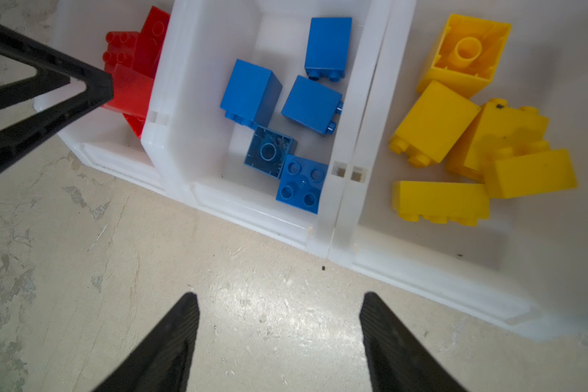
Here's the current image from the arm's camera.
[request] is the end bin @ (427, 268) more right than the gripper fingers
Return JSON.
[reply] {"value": true}
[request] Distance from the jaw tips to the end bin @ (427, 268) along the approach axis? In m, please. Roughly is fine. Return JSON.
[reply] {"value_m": 0.04}
